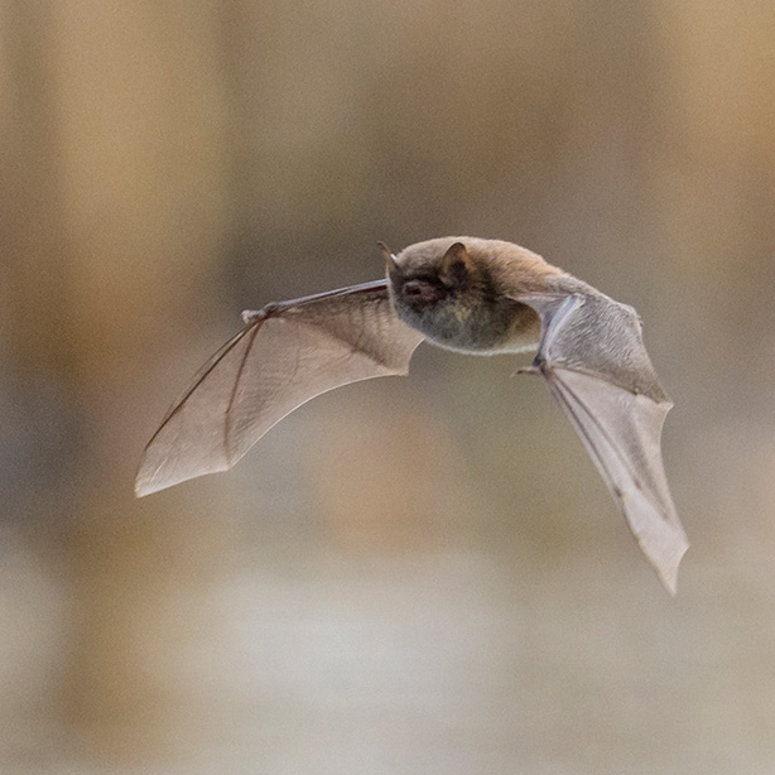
Prompt: Looking at this photo, what's the depth of the bat @ x=453, y=321, in m? Round it. Answer in a sentence.
Response: Judging by eye, the bat @ x=453, y=321 is 0.43 m from the camera.

